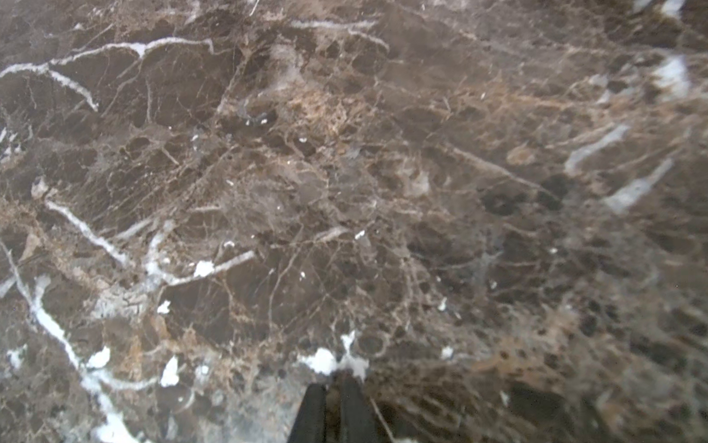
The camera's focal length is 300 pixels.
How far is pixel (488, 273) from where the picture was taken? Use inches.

4.0 in

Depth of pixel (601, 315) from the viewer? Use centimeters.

9.1 cm

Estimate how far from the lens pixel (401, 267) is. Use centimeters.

10.8 cm

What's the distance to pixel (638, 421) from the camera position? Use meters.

0.082 m

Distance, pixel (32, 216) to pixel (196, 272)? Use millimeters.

126 mm

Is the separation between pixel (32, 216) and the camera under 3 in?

Nope

